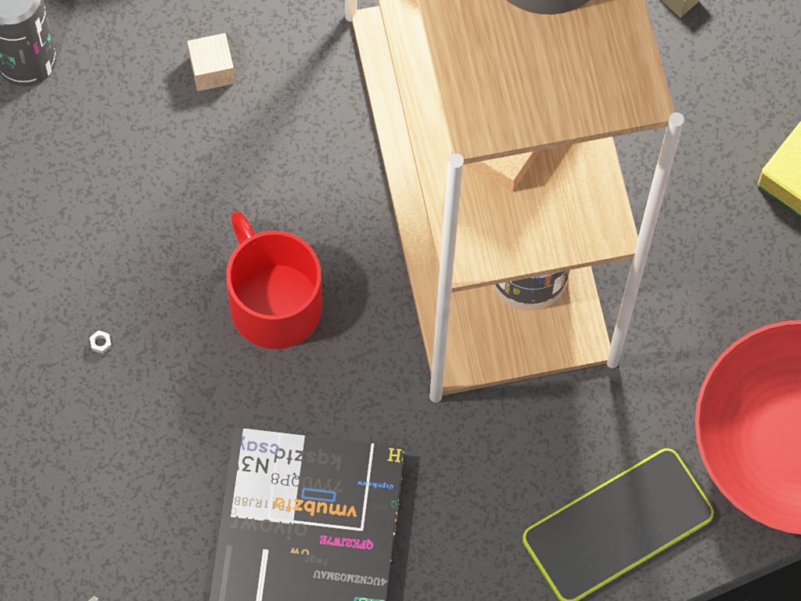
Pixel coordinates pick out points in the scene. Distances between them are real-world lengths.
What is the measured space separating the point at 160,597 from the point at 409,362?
29.1 cm

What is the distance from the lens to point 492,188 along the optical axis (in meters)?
2.206

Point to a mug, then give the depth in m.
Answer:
[273,286], 2.452 m

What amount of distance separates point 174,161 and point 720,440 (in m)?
0.532

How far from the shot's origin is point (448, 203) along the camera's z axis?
6.567ft

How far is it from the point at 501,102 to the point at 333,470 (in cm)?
52.0

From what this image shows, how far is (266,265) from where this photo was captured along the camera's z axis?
8.060 feet

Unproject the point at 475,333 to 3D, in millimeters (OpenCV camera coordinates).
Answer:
(64, 28, 2434)

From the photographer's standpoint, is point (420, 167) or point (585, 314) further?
point (585, 314)

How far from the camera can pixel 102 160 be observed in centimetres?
249.4

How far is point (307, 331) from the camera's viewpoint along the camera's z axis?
2.426 m

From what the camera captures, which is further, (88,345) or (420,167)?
(88,345)

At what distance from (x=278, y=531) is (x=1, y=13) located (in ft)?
1.610

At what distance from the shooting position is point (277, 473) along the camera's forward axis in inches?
93.51

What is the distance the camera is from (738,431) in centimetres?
241.2

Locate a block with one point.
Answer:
[211,62]

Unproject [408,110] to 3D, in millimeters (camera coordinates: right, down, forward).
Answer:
(6, -148, 2227)

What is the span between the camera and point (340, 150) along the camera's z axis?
8.204 feet
